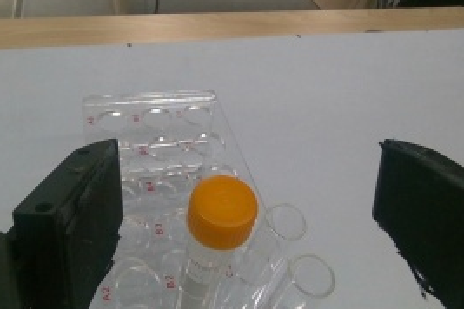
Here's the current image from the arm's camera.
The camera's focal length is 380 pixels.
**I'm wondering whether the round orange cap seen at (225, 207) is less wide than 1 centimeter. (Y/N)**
N

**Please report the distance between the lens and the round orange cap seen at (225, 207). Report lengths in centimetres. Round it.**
It's roughly 11 centimeters from the lens.

